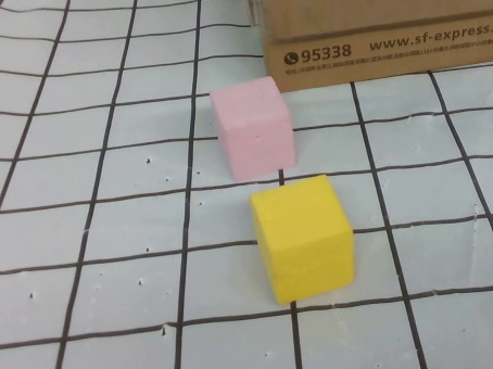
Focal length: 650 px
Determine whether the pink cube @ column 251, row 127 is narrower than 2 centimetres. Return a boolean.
False
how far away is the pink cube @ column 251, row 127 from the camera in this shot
32.3 centimetres.
